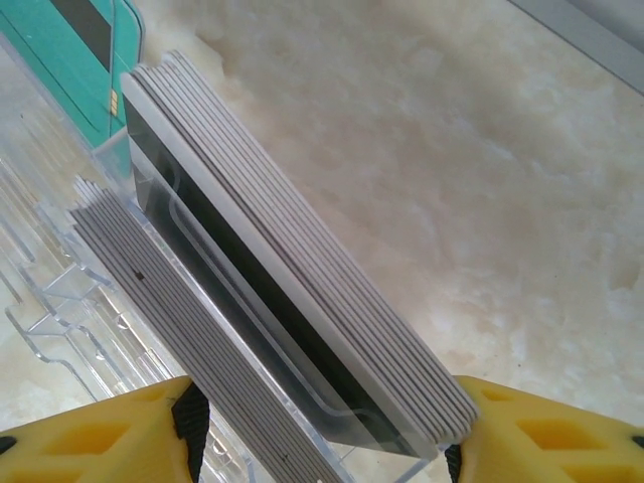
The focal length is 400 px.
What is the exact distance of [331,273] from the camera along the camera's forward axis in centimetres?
7.1

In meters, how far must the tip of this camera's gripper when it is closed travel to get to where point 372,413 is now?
0.020

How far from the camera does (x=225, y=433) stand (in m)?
0.171

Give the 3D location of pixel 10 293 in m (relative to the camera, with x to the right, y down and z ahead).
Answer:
(-0.142, 0.022, 0.178)

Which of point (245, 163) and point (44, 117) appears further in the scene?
point (44, 117)

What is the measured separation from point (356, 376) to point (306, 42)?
0.177m

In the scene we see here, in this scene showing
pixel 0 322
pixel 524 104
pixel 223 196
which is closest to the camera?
pixel 223 196

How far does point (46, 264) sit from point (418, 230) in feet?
0.568

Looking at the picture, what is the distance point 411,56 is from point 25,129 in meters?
0.190

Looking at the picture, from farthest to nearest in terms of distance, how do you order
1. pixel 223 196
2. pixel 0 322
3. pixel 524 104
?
pixel 524 104
pixel 0 322
pixel 223 196

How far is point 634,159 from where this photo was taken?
19.6 cm

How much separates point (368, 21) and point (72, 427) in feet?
0.677

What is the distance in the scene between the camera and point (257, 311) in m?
0.089

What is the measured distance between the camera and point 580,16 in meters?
0.203

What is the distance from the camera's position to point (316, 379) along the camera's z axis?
8.6 centimetres

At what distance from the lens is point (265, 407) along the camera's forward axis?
0.078 m

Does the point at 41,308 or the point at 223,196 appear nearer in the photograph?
the point at 223,196

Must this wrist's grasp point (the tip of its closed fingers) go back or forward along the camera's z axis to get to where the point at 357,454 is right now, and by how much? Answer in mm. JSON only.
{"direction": "forward", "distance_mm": 83}

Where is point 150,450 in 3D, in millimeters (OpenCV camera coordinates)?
(-29, 34, 65)

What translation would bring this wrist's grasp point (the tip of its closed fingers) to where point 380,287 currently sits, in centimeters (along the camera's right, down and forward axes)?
(2.7, -1.6, 9.2)

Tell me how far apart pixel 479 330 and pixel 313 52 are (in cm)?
15.7

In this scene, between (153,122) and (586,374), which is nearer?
(153,122)

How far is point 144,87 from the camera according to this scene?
0.224 ft

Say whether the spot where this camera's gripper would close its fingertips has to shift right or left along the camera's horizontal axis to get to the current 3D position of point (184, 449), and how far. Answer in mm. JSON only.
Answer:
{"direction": "left", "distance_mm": 29}

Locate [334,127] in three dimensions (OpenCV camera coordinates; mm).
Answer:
(6, -58, 192)

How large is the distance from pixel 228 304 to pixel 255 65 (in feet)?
0.473

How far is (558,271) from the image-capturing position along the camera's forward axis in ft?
0.618
